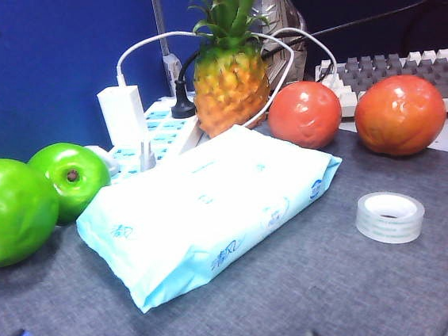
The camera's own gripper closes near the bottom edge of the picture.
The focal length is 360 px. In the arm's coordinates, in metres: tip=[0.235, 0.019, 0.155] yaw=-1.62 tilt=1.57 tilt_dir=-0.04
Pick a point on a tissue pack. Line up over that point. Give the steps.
Tissue pack: at (205, 211)
Where the gripper would land: below the picture
Offset right in the picture ≈ -0.001 m
Offset up in the picture ≈ 0.163 m
Picture right, in the arm's axes = (cos(yaw), sin(yaw)) = (cos(-1.62), sin(-1.62)) = (-0.049, -0.999)
Picture up, in the arm's axes = (-sin(yaw), cos(yaw)) = (0.999, -0.049)
Move = offset right × picture right + offset up × picture up = -0.001 × (-0.049, -0.999) + 0.163 × (0.999, -0.049) = (0.163, -0.007) m
New position = tip + move = (0.235, 0.019) + (0.163, -0.007) = (0.398, 0.012) m
Length of the move = √(0.163² + (-0.007)²) = 0.163 m
Lined up before the move (within 0.02 m)? 0.163 ≥ 0.02, so no
